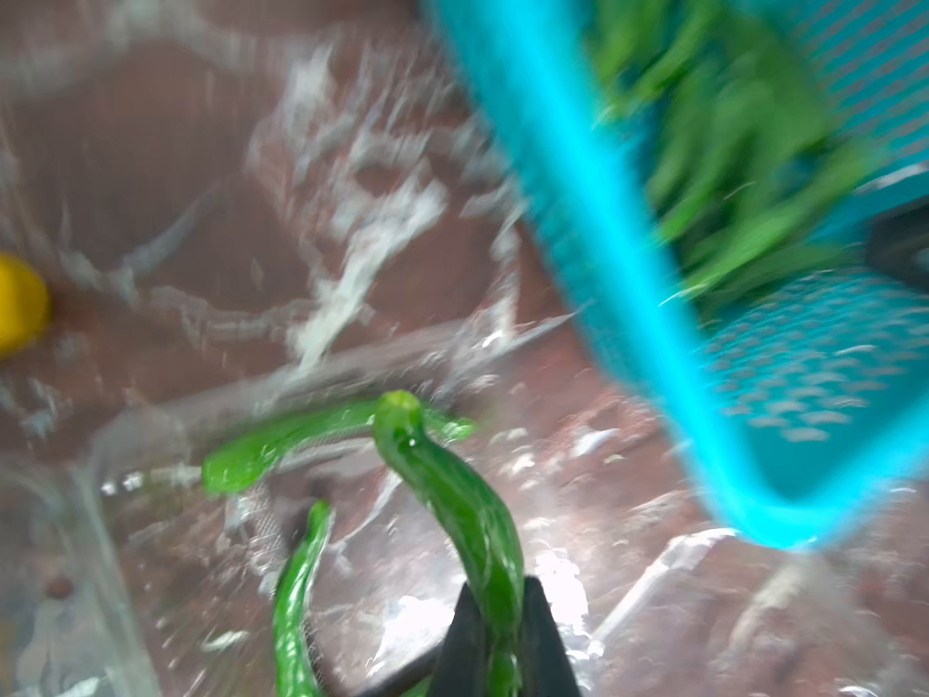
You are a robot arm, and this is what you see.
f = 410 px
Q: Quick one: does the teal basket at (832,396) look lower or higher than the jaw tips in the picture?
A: higher
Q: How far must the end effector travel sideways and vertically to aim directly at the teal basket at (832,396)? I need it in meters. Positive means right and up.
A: [0.121, 0.011]
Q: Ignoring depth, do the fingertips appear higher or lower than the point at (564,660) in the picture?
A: higher
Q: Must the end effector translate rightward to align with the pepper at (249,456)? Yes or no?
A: no
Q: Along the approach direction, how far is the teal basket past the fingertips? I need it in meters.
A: 0.065
